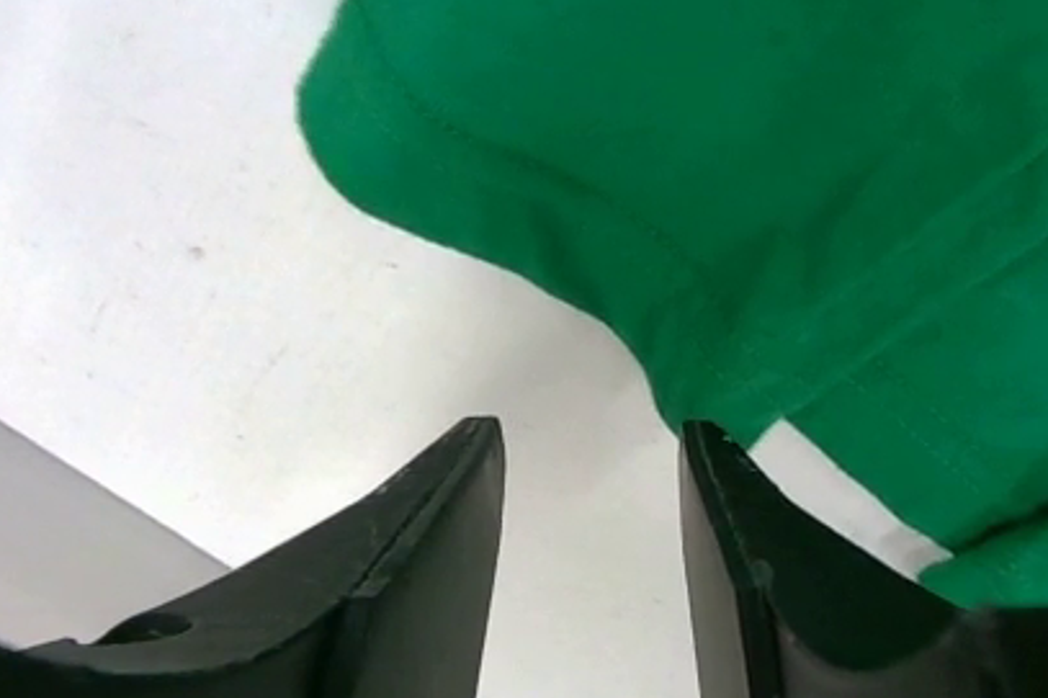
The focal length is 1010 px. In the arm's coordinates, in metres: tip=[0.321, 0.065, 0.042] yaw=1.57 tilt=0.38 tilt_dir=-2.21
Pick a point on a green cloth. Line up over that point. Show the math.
Green cloth: at (964, 73)
Where the gripper would land: (631, 351)
Error right in the picture ≈ 0.043 m
Error up in the picture ≈ 0.052 m
Picture right, in the arm's axes = (cos(yaw), sin(yaw)) = (cos(1.57), sin(1.57)) = (0.001, 1.000)
Picture up, in the arm's axes = (-sin(yaw), cos(yaw)) = (-1.000, 0.001)
Move = error right · picture right + error up · picture up = 0.043 · (0.001, 1.000) + 0.052 · (-1.000, 0.001) = (-0.052, 0.043) m
Target = tip + move = (0.321, 0.065) + (-0.052, 0.043) = (0.269, 0.108) m
Distance to move = √((-0.052)² + 0.043²) = 0.067 m
Already lined up (within 0.02 m)? 0.067 ≥ 0.02, so no
